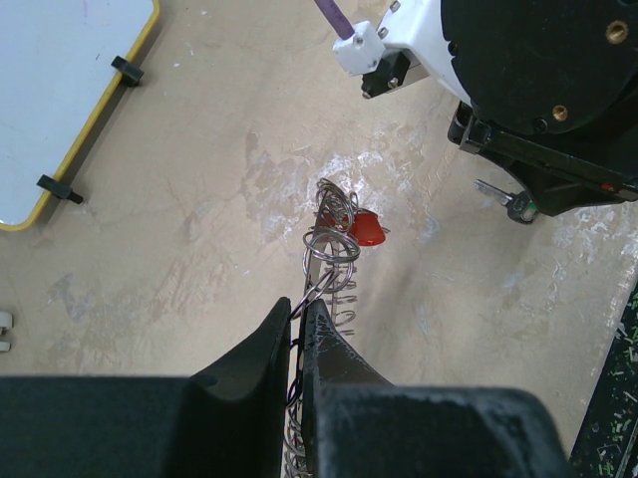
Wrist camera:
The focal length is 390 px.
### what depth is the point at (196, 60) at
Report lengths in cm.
Looks like 42.8 centimetres.

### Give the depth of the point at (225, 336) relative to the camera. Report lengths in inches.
The camera is 13.1 inches from the point at (225, 336).

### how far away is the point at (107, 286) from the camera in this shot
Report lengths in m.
I'd say 0.381 metres.

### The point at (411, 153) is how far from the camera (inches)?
13.0 inches.

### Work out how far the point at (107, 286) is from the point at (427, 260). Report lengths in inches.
12.1 inches

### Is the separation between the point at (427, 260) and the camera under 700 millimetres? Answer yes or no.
Yes.

